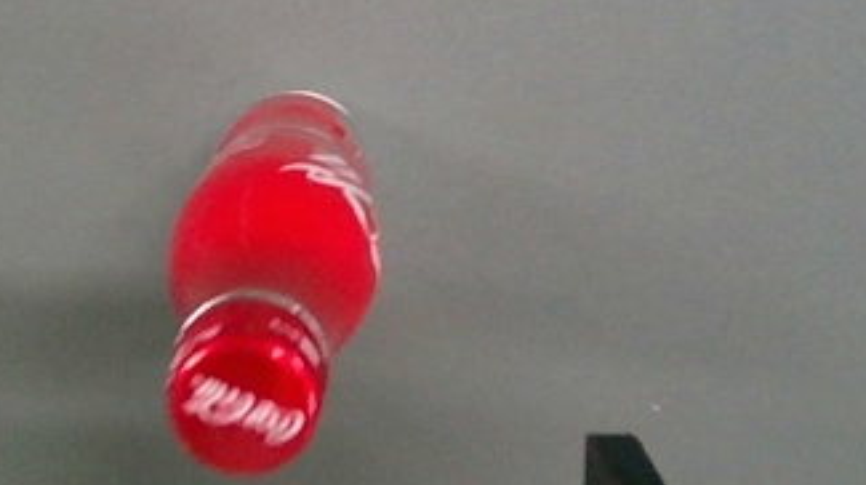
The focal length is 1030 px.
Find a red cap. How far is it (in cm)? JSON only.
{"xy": [249, 374], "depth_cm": 16.7}
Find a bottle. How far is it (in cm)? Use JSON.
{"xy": [278, 259], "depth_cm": 20.7}
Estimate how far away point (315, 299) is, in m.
0.20
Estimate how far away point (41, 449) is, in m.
0.37
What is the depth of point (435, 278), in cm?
36.2
